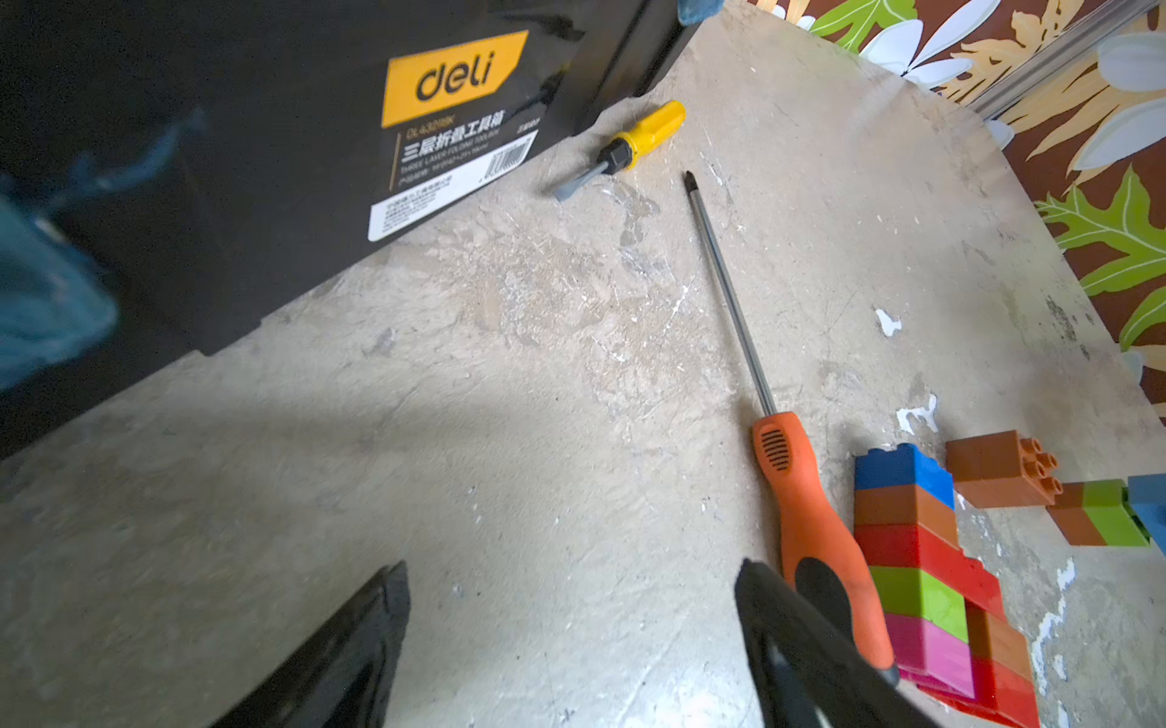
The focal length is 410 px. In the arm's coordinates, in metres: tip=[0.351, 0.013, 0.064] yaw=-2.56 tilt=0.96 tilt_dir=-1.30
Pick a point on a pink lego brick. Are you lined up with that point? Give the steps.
Pink lego brick: at (933, 656)
Spot straight below the gripper: (515, 576)
Gap right in the picture: about 0.175 m
Gap up in the picture: about -0.031 m
Picture right, in the arm's axes = (cos(yaw), sin(yaw)) = (cos(-2.56), sin(-2.56)) = (-0.836, -0.549)
Picture up, in the arm's axes = (-sin(yaw), cos(yaw)) = (0.549, -0.836)
Move = gap right * picture right + gap up * picture up = 0.175 * (-0.836, -0.549) + (-0.031) * (0.549, -0.836) = (-0.163, -0.070) m
Target = tip + move = (0.351, 0.013) + (-0.163, -0.070) = (0.188, -0.057) m
Length of the move = sqrt((-0.163)^2 + (-0.070)^2) = 0.177 m
Lined up (within 0.02 m)? 0.177 >= 0.02, so no
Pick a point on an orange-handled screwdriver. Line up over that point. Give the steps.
Orange-handled screwdriver: at (823, 565)
Spot straight below the gripper: (515, 576)
Gap right in the picture: about 0.125 m
Gap up in the picture: about 0.001 m
Picture right, in the arm's axes = (cos(yaw), sin(yaw)) = (cos(-2.56), sin(-2.56)) = (-0.836, -0.549)
Picture up, in the arm's axes = (-sin(yaw), cos(yaw)) = (0.549, -0.836)
Move = gap right * picture right + gap up * picture up = 0.125 * (-0.836, -0.549) + 0.001 * (0.549, -0.836) = (-0.104, -0.069) m
Target = tip + move = (0.351, 0.013) + (-0.104, -0.069) = (0.247, -0.056) m
Length of the move = sqrt((-0.104)^2 + (-0.069)^2) = 0.125 m
Lined up already (within 0.02 m)? 0.125 >= 0.02, so no
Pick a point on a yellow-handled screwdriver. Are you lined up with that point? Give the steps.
Yellow-handled screwdriver: at (633, 142)
Spot straight below the gripper: (515, 576)
Gap right in the picture: about 0.048 m
Gap up in the picture: about 0.197 m
Picture right, in the arm's axes = (cos(yaw), sin(yaw)) = (cos(-2.56), sin(-2.56)) = (-0.836, -0.549)
Picture up, in the arm's axes = (-sin(yaw), cos(yaw)) = (0.549, -0.836)
Move = gap right * picture right + gap up * picture up = 0.048 * (-0.836, -0.549) + 0.197 * (0.549, -0.836) = (0.068, -0.191) m
Target = tip + move = (0.351, 0.013) + (0.068, -0.191) = (0.419, -0.178) m
Length of the move = sqrt(0.068^2 + (-0.191)^2) = 0.203 m
Lined up (within 0.02 m)? 0.203 >= 0.02, so no
